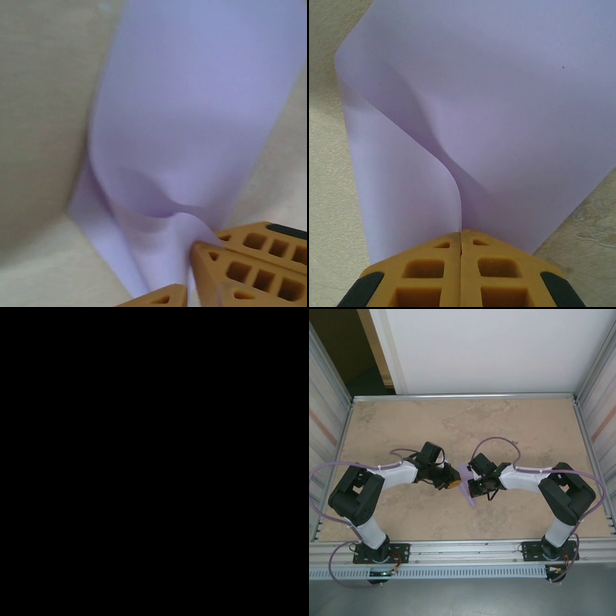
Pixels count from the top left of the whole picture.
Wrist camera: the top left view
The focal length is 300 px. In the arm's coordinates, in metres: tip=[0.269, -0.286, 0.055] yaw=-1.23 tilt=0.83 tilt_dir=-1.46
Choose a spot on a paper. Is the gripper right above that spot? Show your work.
Paper: pixel (192, 116)
Spot straight below the gripper: (123, 231)
Offset right in the image ≈ 0.036 m
Offset up in the image ≈ 0.036 m
Image right, in the arm's axes = (cos(yaw), sin(yaw)) = (cos(-1.23), sin(-1.23)) = (0.334, -0.942)
Image up, in the arm's axes = (-sin(yaw), cos(yaw)) = (0.942, 0.334)
Move = offset right × image right + offset up × image up = 0.036 × (0.334, -0.942) + 0.036 × (0.942, 0.334) = (0.046, -0.022) m
Target = tip + move = (0.269, -0.286) + (0.046, -0.022) = (0.315, -0.308) m
Distance to move = √(0.046² + (-0.022)²) = 0.051 m
Lined up (within 0.02 m)? 0.051 ≥ 0.02, so no
